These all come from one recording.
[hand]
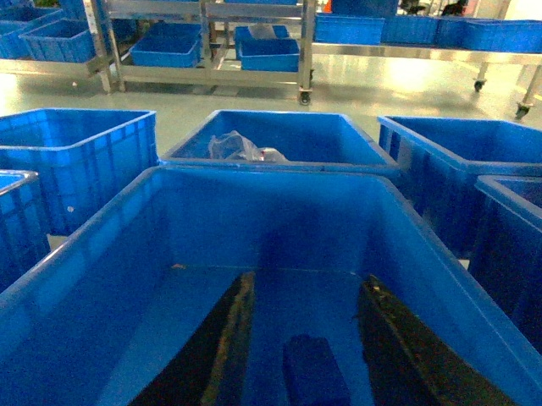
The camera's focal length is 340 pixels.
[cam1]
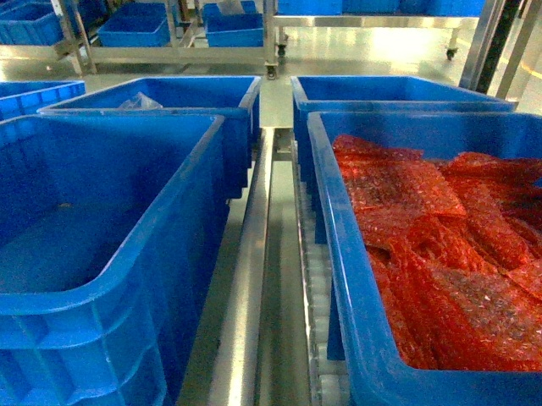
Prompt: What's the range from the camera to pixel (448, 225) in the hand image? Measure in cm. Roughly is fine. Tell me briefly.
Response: Close to 54 centimeters.

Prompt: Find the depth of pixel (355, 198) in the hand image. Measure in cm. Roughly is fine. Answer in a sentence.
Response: I'd estimate 47 centimeters.

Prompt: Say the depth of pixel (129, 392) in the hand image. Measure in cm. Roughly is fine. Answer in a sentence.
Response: The camera is 33 centimeters from pixel (129, 392) in the hand image.

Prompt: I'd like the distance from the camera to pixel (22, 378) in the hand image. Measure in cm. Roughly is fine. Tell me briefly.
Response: About 22 centimeters.

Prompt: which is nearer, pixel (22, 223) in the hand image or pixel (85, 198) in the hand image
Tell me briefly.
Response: Going with pixel (22, 223) in the hand image.

